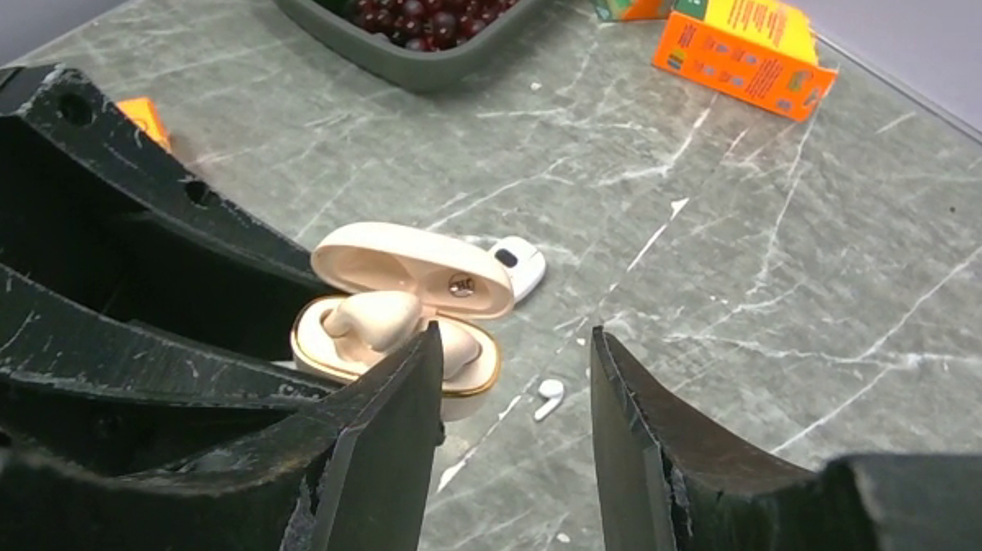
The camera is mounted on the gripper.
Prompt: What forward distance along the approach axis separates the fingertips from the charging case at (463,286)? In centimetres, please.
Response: approx. 2.6 cm

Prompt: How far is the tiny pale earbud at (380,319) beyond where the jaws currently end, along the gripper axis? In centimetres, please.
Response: approx. 0.8 cm

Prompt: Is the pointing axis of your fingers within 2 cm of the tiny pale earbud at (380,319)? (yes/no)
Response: no

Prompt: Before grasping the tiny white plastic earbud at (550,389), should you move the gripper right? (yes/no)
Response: yes

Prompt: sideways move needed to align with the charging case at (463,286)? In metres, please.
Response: 0.014 m to the left

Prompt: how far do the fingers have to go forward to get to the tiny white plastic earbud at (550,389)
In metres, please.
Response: approx. 0.151 m

